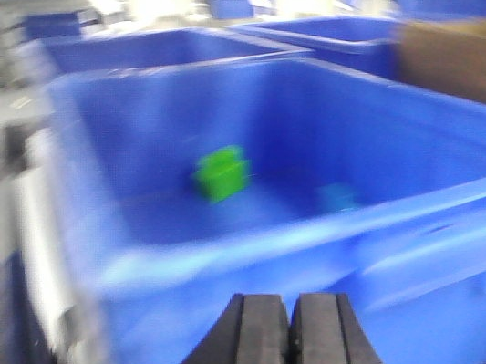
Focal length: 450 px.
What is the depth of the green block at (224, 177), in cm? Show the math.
Physical size ≈ 6.2 cm
Endpoints: (211, 152), (233, 194)
Size in the image = sqrt((233 - 211)^2 + (194 - 152)^2) = 47 px
Distance = focal length * physical size / size in the image = 450 * 6.2 / 47 = 59.4 cm
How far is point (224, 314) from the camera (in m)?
0.101
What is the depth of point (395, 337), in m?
0.267
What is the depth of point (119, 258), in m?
0.194
